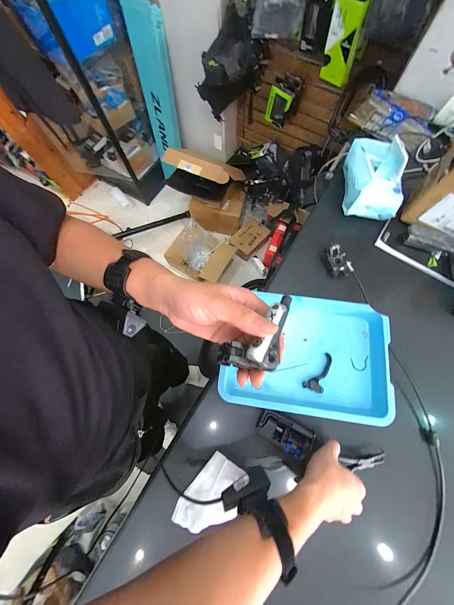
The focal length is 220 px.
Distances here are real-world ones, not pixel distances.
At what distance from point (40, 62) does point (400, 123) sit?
1.451 meters

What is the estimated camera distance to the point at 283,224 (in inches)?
54.57

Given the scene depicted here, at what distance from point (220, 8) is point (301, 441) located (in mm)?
1670

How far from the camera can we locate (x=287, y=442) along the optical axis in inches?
15.63

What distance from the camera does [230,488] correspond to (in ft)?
1.002

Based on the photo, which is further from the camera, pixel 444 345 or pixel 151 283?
pixel 444 345

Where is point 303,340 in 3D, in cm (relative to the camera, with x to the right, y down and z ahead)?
(16.4, 8.3, 47.3)

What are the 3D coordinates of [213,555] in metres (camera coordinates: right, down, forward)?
(-0.014, 0.265, 0.229)

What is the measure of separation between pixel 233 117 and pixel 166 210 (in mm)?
746

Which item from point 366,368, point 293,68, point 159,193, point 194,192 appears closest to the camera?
point 366,368

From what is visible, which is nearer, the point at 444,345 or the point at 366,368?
the point at 366,368

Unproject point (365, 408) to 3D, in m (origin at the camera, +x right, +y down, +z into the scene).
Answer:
(0.267, 0.205, 0.424)

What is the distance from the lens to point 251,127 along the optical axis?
1273mm

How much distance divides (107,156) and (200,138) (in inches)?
25.59

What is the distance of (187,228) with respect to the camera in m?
1.313

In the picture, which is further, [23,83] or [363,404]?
[23,83]

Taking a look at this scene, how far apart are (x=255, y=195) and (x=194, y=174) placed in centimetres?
38.8

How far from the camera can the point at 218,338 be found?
0.895 feet

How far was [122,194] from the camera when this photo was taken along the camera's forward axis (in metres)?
1.650

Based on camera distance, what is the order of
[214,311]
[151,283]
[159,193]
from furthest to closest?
[159,193] → [151,283] → [214,311]

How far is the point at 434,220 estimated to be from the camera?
0.509m

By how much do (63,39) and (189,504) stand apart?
5.007 feet

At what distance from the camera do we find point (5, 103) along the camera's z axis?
1.080m
